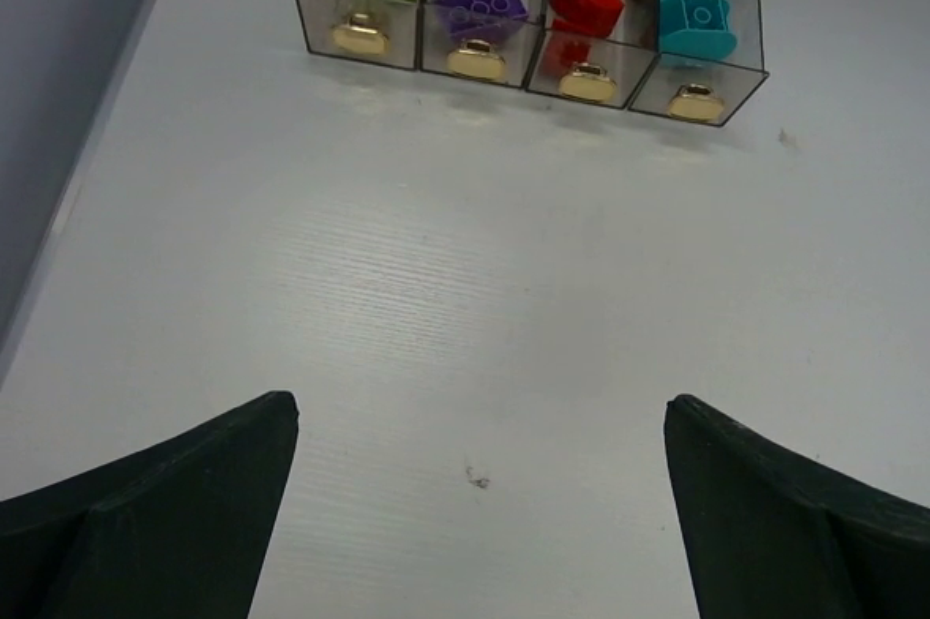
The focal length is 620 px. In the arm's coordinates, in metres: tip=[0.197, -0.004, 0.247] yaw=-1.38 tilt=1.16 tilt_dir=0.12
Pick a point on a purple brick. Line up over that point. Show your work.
Purple brick: at (468, 16)
Going straight down, the gripper lands at: (424, 465)
Gap right in the picture: about 0.014 m
Gap up in the picture: about 0.272 m
Picture right, in the arm's axes = (cos(yaw), sin(yaw)) = (cos(-1.38), sin(-1.38)) = (0.190, -0.982)
Picture up, in the arm's axes = (-sin(yaw), cos(yaw)) = (0.982, 0.190)
Move = gap right * picture right + gap up * picture up = 0.014 * (0.190, -0.982) + 0.272 * (0.982, 0.190) = (0.270, 0.038) m
New position = tip + move = (0.197, -0.004) + (0.270, 0.038) = (0.467, 0.034) m
Distance to move = sqrt(0.270^2 + 0.038^2) = 0.273 m
Lined up already (within 0.02 m)? 0.273 >= 0.02, so no
